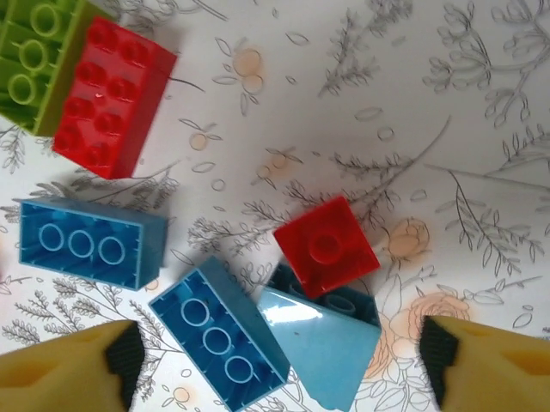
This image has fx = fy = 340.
After mirroring the image top-to-bottom, which would appear higher, the pale blue sloped plastic brick at (320, 342) or the small red square plastic brick at (327, 244)?
=> the pale blue sloped plastic brick
Would a robot that believes the small red square plastic brick at (327, 244) is further right than the dark blue oblong plastic brick at (219, 339) in this view be mistaken?
=> no
Viewing this photo on a small screen that starts at the top and scrolls down, which of the small red square plastic brick at (327, 244) or the dark blue oblong plastic brick at (219, 339) comes into view last?
=> the dark blue oblong plastic brick
